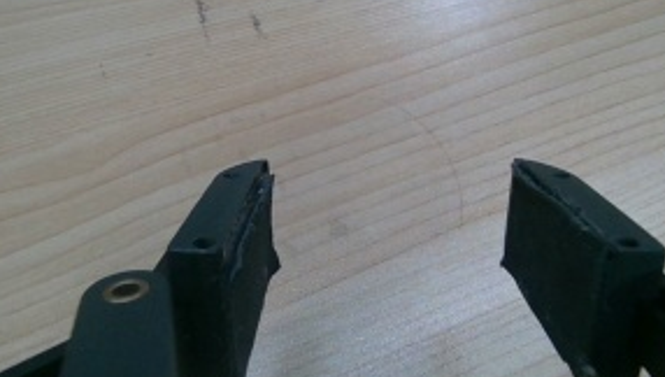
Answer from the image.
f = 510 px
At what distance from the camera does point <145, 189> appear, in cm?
16.8 cm
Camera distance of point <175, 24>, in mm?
211 mm
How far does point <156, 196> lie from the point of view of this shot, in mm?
166 mm
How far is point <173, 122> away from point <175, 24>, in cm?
5.4 cm
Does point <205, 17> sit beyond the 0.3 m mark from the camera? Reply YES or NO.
NO
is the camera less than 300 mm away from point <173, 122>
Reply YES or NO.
YES
